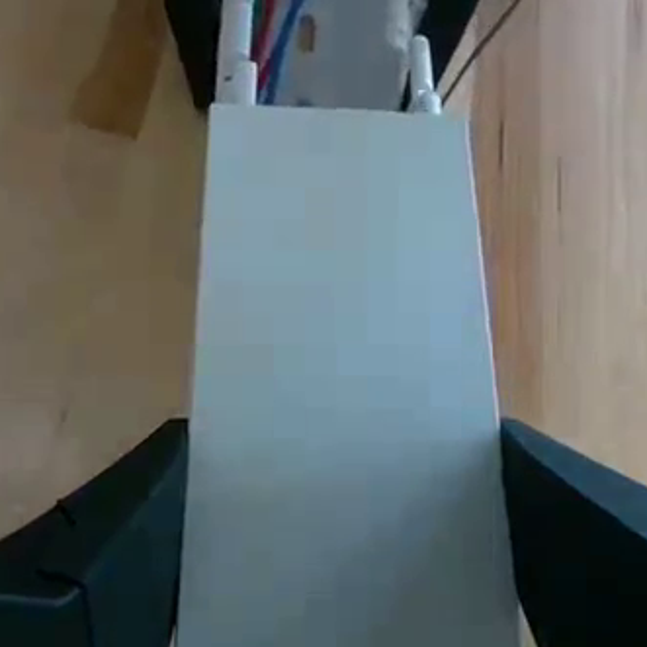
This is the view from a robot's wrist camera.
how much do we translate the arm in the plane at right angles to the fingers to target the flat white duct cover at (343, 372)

left by 5 mm; up by 20 mm

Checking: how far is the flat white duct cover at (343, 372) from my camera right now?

93 mm

